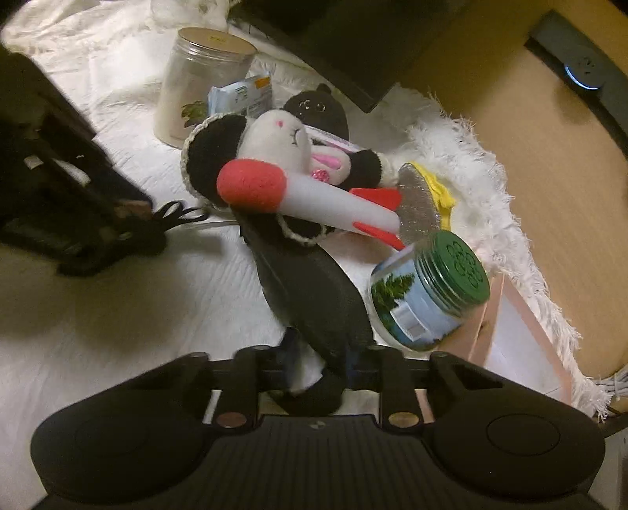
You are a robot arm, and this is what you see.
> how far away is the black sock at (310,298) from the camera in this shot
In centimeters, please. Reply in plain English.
The black sock at (310,298) sits about 17.6 centimeters away.
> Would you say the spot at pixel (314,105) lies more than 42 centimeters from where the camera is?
no
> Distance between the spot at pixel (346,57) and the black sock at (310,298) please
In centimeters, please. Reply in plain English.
My estimate is 27.8 centimeters.
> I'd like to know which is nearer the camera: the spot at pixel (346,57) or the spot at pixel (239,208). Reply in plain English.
The closer one is the spot at pixel (239,208).
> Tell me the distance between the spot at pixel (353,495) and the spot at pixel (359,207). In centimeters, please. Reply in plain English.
Somewhere around 20.0 centimeters.
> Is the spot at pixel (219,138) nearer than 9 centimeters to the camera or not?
no
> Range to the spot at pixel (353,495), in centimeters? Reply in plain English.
Around 3.7 centimeters.
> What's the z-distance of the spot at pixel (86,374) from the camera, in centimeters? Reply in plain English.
That's 10.7 centimeters.
